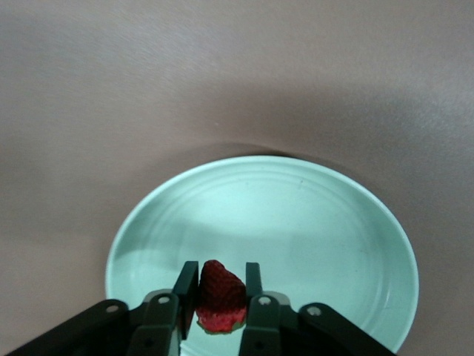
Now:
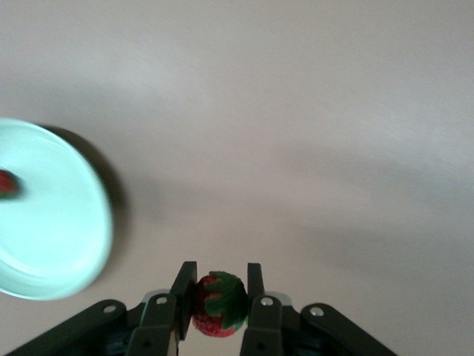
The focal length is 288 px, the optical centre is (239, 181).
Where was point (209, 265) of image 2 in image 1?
out of view
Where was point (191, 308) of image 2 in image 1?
on the gripper
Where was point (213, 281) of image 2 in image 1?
moved
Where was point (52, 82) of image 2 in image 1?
[331, 89]
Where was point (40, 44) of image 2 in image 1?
[321, 19]
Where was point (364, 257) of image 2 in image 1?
out of view
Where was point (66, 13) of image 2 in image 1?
out of view
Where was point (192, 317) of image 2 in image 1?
on the gripper
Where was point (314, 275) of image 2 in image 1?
out of view
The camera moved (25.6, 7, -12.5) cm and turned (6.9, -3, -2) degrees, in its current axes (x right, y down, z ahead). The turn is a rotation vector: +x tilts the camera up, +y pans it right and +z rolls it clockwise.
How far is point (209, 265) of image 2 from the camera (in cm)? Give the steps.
Match in image 1: out of view, so can't triangulate
Depth ≈ 31.7 cm
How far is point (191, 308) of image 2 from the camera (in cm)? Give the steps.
Match in image 1: it moves with the camera, so can't triangulate
Depth ≈ 14.1 cm
